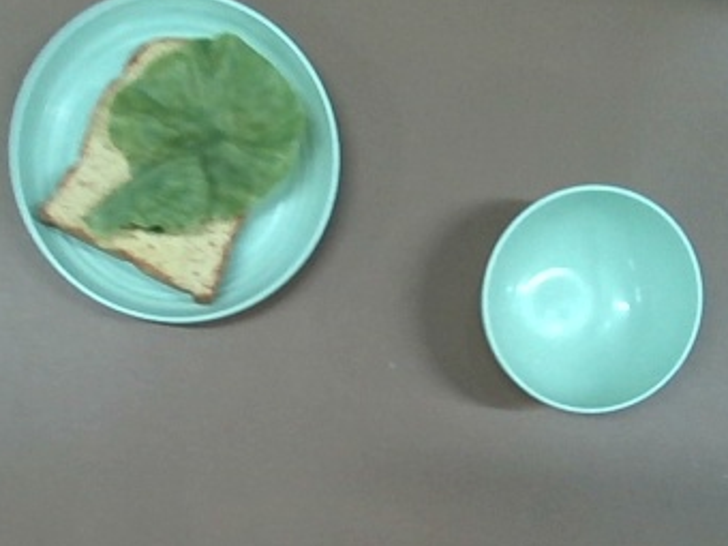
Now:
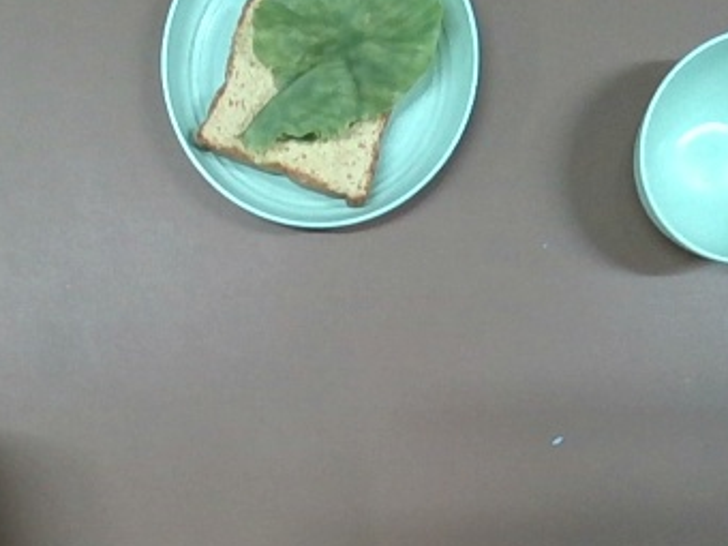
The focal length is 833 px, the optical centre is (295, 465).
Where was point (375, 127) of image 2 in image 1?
[228, 227]
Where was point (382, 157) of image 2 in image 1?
[232, 258]
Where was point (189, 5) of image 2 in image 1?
[49, 77]
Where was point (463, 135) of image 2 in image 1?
[317, 247]
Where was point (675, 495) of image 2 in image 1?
out of view
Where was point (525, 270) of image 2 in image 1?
[369, 388]
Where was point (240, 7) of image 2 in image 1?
[102, 88]
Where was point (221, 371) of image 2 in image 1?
[46, 453]
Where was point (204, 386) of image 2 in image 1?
[26, 467]
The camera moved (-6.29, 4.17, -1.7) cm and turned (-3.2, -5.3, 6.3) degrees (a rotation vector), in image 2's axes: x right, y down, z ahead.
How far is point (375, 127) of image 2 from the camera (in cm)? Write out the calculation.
In image 1: (228, 227)
Lens distortion: small
Without the rotation = (228, 227) rotated by (3.2, 5.3, -6.3) degrees = (276, 182)
Disparity in x = 276 - 375 = -99 px
Pixels from centre = 276 - 295 = -19 px
Depth = (focal length · move right - pixels from centre · move ahead) / disparity = (833 · (-6.29) - (-19) · (-1.7)) / (-99) = (-5239.57 - 32.3) / (-99) = -5271.87 / (-99) = 53.3 cm
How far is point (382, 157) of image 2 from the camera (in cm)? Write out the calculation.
In image 1: (232, 258)
Lens distortion: small
Without the rotation = (232, 258) rotated by (3.2, 5.3, -6.3) degrees = (284, 213)
Disparity in x = 284 - 382 = -98 px
Pixels from centre = 284 - 295 = -11 px
Depth = (focal length · move right - pixels from centre · move ahead) / disparity = (833 · (-6.29) - (-11) · (-1.7)) / (-98) = (-5239.57 - 18.7) / (-98) = -5258.27 / (-98) = 53.7 cm
